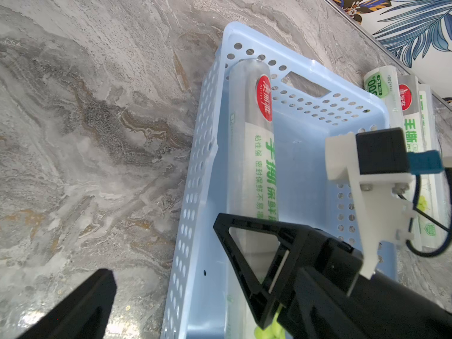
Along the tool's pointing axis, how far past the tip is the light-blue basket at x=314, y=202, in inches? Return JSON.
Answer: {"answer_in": 7.3}
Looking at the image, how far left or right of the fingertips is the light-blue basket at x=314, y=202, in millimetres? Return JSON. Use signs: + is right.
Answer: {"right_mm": 164}
